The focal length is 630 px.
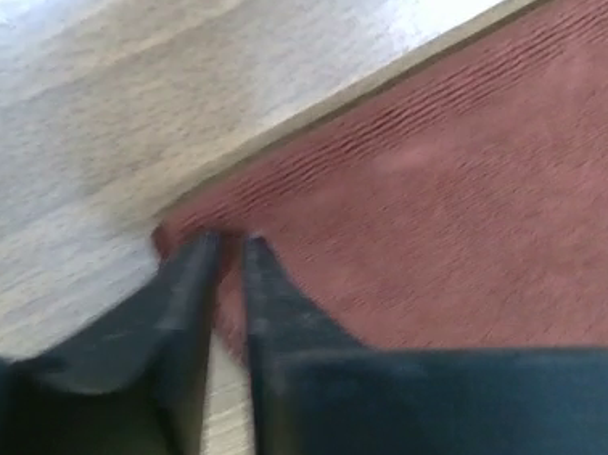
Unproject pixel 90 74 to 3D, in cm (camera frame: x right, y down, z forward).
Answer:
(-4.8, -3.4, 13.7)

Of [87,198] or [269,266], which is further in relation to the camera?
[87,198]

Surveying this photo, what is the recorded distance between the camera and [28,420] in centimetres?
4.5

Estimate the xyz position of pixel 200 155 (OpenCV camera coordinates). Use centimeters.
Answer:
(-2.5, -1.8, 15.2)

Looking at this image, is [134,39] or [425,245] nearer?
[134,39]

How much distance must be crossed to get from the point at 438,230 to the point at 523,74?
0.150 feet

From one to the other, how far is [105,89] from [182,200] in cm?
3.4

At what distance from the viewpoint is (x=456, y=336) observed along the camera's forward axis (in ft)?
0.635

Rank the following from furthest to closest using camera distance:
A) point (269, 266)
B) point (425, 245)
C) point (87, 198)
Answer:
point (425, 245), point (87, 198), point (269, 266)

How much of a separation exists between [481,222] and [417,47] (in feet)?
0.174

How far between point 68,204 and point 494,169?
4.32 inches

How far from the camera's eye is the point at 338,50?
146 mm

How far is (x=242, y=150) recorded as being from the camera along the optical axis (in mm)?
153

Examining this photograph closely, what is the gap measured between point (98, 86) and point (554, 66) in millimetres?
111

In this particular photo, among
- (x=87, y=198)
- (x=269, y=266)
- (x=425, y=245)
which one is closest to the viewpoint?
(x=269, y=266)

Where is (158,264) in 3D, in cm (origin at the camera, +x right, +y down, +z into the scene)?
(-2.8, 0.7, 11.8)

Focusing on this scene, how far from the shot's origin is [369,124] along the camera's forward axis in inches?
6.15

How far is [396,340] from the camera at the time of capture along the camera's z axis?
190 millimetres

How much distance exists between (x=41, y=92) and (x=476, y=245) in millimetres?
120

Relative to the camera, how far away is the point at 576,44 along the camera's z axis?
6.18 inches

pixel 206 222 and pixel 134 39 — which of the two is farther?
pixel 206 222

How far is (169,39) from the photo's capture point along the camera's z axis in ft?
0.449

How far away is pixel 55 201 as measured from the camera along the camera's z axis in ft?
0.491
